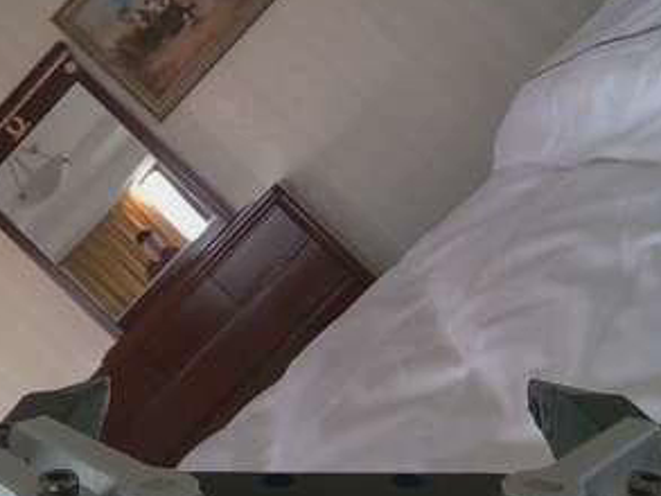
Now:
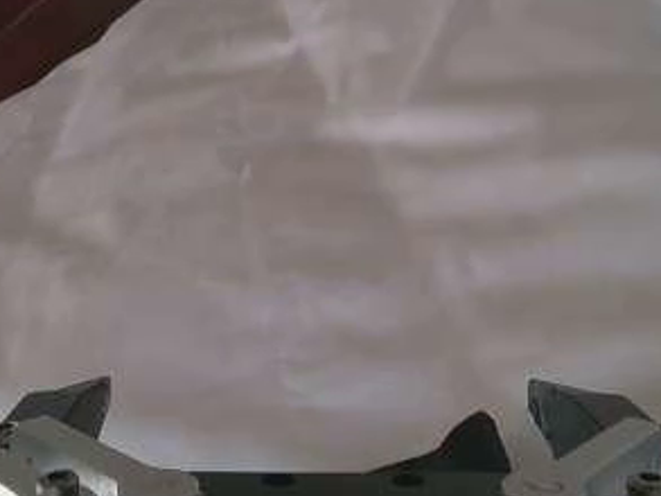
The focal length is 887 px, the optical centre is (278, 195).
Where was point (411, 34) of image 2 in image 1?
[561, 352]
